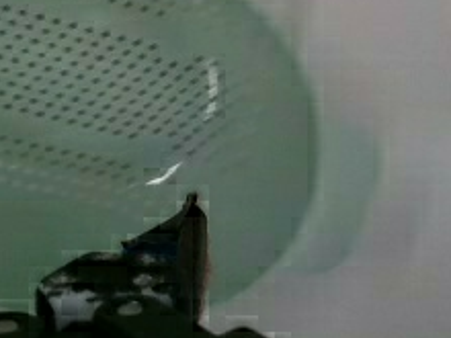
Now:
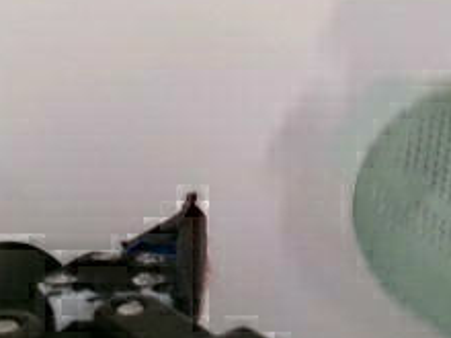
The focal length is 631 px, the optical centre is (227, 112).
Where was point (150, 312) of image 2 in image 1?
on the gripper
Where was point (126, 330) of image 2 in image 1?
on the gripper
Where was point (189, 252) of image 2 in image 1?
on the gripper
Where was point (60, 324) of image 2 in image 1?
on the gripper
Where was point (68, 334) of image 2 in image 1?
on the gripper
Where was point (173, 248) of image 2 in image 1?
on the gripper
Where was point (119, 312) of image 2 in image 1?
on the gripper
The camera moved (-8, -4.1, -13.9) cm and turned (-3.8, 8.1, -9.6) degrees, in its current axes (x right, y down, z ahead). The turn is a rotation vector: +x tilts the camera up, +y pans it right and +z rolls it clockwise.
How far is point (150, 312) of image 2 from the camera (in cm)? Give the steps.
Match in image 1: it moves with the camera, so can't triangulate
Depth by eye ≈ 10.1 cm
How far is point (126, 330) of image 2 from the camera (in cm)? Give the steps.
Match in image 1: it moves with the camera, so can't triangulate
Depth by eye ≈ 9.6 cm
